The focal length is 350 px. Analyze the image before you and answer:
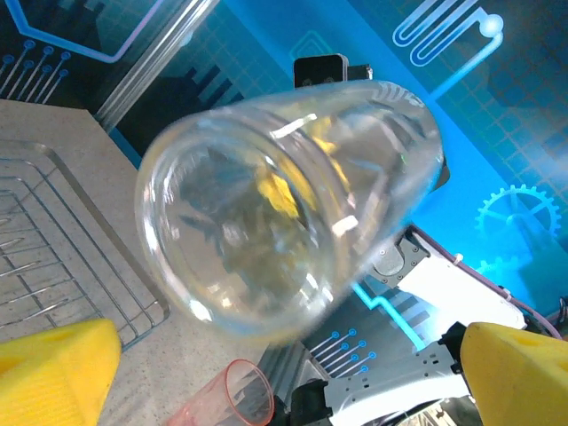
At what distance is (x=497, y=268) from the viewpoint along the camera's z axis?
28.85 inches

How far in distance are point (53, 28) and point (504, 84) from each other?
2.751ft

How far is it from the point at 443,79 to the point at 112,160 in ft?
2.391

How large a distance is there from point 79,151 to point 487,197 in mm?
850

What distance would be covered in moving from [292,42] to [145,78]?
0.368 meters

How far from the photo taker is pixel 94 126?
0.807m

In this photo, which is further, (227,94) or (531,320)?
(227,94)

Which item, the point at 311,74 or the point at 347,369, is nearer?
the point at 311,74

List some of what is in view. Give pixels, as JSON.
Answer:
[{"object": "wire rack", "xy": [44, 240]}, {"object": "pink cup", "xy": [235, 395]}]

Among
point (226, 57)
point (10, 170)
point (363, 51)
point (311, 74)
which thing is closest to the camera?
point (311, 74)

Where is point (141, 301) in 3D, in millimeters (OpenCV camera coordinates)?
(-239, 149, 576)

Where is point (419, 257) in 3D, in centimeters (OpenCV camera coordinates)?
(14.4, 4.8, 36.5)

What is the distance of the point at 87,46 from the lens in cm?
68.1

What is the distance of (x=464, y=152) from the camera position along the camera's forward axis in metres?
0.706

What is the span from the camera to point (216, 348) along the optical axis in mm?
639

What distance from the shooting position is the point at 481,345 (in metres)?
0.084

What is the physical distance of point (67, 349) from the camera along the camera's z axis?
0.074m

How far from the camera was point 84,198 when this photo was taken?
61.9 cm
